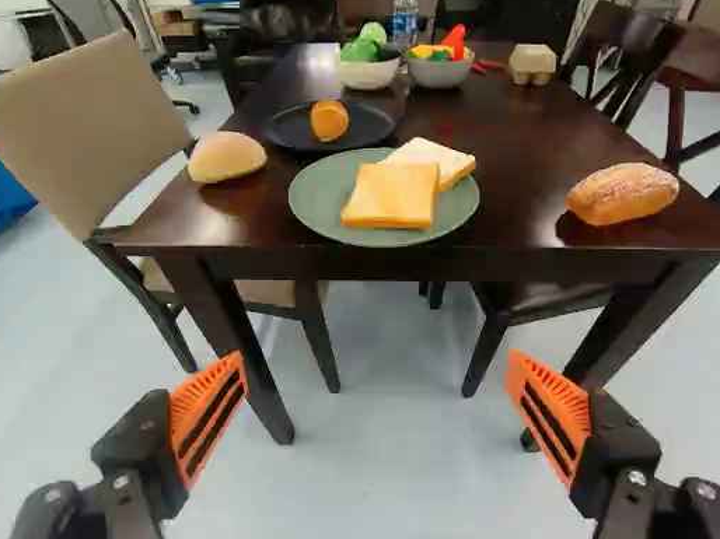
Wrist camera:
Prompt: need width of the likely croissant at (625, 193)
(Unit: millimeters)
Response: Around 71 millimeters.

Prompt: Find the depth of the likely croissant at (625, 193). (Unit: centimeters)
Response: Around 39.2 centimeters.

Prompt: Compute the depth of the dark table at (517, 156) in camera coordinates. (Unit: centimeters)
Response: Around 56.4 centimeters.

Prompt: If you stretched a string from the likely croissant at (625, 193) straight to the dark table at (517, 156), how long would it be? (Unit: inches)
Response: Around 8.4 inches.

